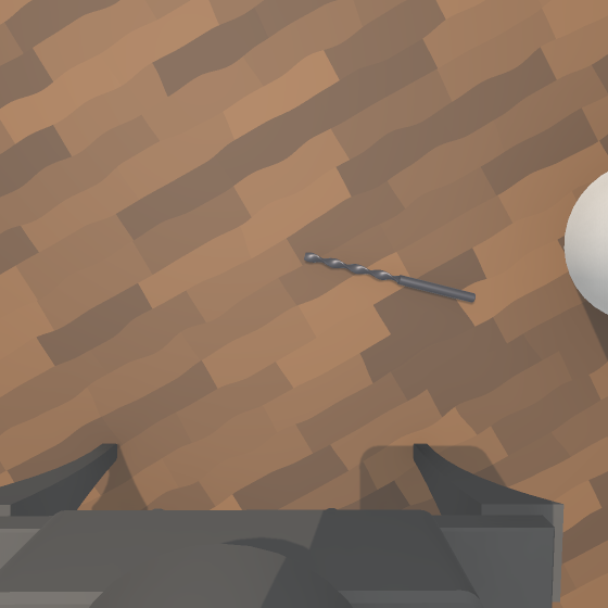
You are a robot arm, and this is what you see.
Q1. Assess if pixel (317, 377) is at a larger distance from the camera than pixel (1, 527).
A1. yes

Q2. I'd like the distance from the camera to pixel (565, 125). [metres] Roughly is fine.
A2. 0.16

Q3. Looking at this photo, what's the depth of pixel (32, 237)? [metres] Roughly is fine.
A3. 0.16

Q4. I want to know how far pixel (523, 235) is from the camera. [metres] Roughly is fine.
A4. 0.16

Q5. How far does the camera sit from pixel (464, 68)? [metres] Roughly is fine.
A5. 0.15

